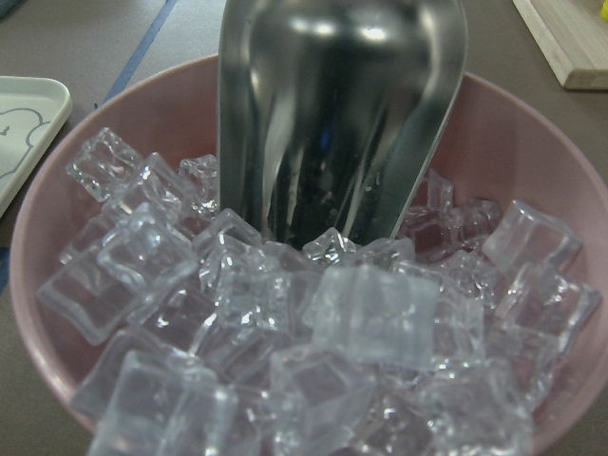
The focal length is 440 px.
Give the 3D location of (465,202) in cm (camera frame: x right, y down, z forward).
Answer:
(7.8, -1.4, 21.6)

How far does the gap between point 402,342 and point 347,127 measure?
0.322 feet

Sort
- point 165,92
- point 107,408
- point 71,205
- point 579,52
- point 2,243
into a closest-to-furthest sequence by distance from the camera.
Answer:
point 107,408 < point 71,205 < point 165,92 < point 2,243 < point 579,52

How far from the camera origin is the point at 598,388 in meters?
0.12

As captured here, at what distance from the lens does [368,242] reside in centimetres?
17.7

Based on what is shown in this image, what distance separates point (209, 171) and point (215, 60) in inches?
2.00

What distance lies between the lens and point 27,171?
0.28m

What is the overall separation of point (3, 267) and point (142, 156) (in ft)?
0.40

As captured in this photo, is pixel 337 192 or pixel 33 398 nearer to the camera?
pixel 337 192

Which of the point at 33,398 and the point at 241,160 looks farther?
the point at 33,398

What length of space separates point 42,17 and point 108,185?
0.35m

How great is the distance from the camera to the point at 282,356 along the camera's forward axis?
0.10m

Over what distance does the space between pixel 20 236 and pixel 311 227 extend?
102 mm

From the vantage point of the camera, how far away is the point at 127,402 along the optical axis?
91 mm

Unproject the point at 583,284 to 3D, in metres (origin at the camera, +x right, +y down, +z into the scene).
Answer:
(0.097, 0.019, 0.154)

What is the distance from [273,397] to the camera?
0.10m

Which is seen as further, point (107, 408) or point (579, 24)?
point (579, 24)

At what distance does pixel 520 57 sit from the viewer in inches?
15.07

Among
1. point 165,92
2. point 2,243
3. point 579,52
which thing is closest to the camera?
point 165,92

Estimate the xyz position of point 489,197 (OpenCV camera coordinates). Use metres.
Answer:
(0.087, -0.016, 0.207)

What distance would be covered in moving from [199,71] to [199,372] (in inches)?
5.88

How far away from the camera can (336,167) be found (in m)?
0.17

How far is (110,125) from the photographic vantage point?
182mm
